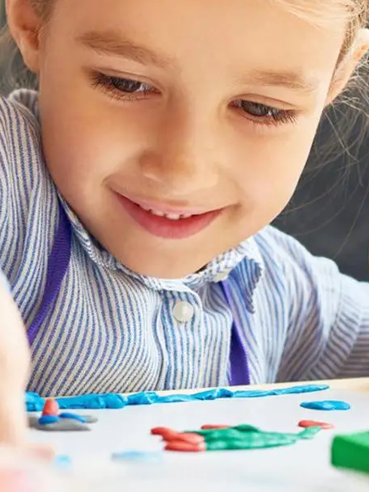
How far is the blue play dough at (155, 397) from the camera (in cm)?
61.1
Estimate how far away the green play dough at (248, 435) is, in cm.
54.9
